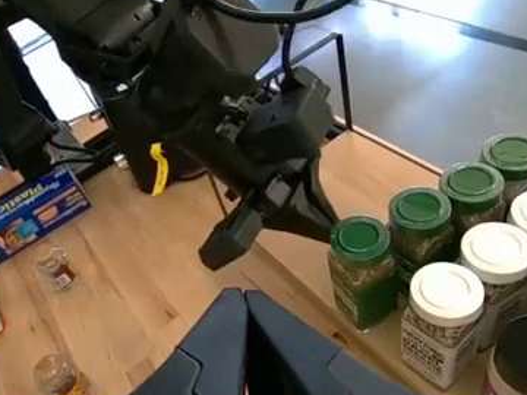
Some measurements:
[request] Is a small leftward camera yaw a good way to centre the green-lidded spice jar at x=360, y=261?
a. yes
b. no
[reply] b
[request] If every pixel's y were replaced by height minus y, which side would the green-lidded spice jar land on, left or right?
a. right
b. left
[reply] a
